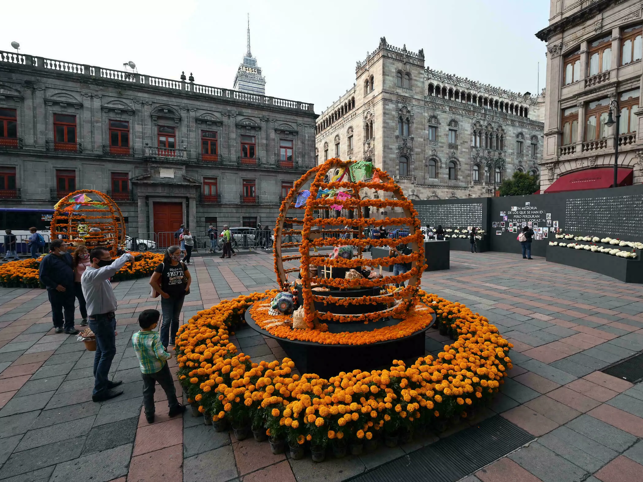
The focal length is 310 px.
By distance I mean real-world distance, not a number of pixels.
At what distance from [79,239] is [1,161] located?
55.0 feet

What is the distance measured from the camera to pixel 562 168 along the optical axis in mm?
22071

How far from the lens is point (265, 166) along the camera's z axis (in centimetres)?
2683

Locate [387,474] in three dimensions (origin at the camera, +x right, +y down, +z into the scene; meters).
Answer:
(0.57, 2.06, 2.78)

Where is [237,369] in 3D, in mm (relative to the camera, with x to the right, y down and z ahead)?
(-981, 1475, 3532)

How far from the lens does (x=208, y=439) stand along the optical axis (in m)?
3.15

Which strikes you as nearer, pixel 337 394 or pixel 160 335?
pixel 337 394

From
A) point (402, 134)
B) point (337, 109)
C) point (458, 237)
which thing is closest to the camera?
point (458, 237)

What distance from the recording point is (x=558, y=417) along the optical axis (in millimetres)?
3561

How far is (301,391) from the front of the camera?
325 centimetres

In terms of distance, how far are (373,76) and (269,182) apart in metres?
17.7

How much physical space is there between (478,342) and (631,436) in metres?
1.60

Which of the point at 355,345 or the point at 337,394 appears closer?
the point at 337,394

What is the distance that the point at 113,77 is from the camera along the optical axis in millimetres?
22312

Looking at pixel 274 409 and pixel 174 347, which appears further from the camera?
pixel 174 347

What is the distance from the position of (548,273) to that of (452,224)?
934 cm

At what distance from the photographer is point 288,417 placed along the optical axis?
2.93 metres

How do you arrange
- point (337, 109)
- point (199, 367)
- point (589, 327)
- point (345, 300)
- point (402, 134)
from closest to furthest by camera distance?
1. point (199, 367)
2. point (345, 300)
3. point (589, 327)
4. point (402, 134)
5. point (337, 109)

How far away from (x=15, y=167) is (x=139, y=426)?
26.2 m

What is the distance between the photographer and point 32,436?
305 centimetres

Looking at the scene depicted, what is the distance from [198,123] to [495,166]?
35.2 metres

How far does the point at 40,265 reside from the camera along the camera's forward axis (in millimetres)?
5296

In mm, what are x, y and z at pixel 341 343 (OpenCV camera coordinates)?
(236, 1310, 3983)
